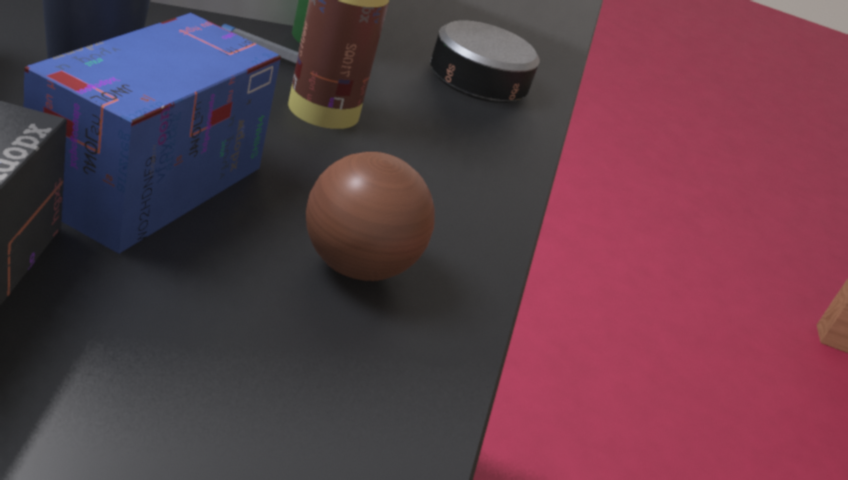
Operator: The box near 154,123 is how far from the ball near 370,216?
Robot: 10.9 centimeters
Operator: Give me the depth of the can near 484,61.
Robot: 68.5 centimeters
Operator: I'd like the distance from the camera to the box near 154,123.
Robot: 41.3 centimeters
